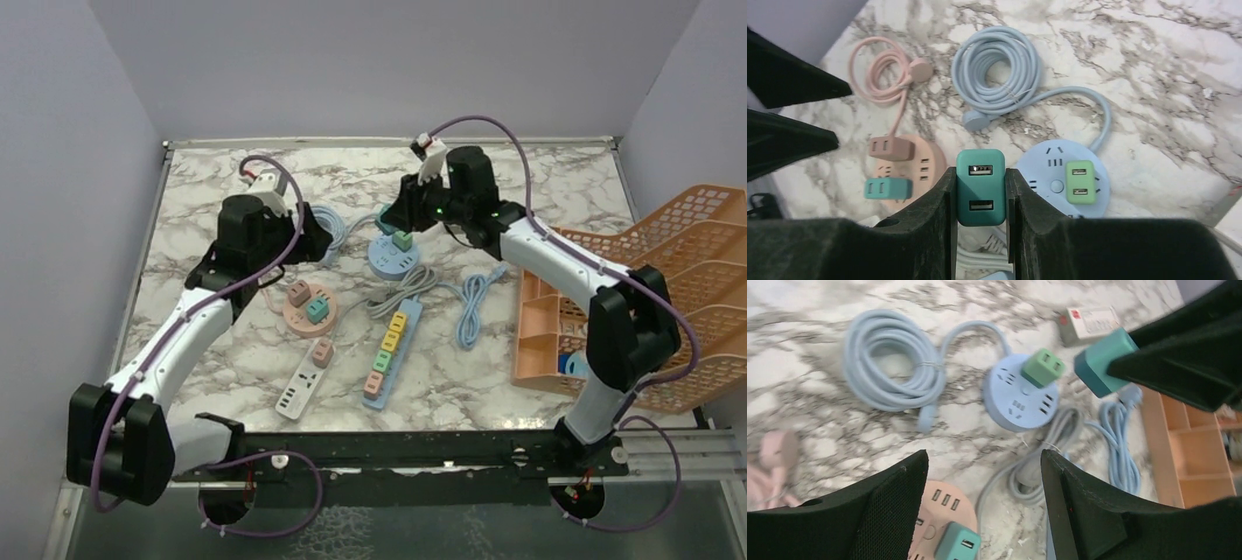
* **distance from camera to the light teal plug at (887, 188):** 304 mm
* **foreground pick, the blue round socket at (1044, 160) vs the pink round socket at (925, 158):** The blue round socket
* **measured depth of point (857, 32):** 515 mm
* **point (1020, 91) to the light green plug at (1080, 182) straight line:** 143 mm
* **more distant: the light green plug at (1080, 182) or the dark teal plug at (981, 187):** The light green plug
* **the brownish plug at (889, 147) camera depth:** 317 mm
